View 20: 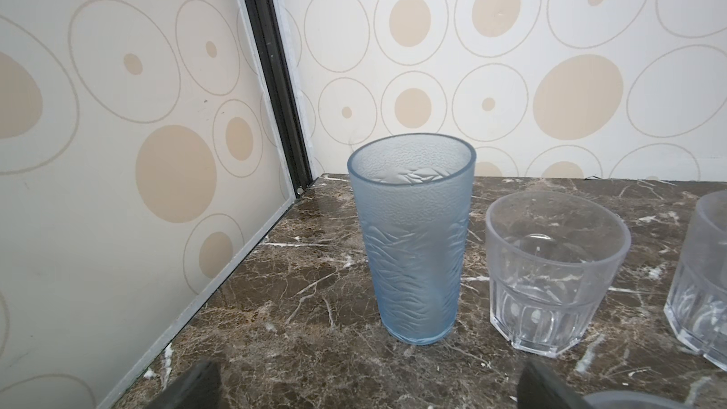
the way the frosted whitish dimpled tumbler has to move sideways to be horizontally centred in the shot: left.
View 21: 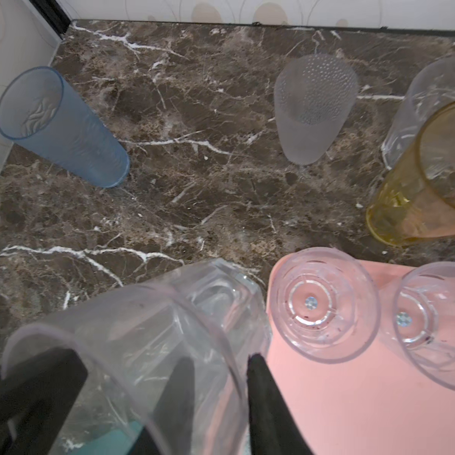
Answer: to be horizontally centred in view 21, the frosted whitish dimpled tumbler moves left.
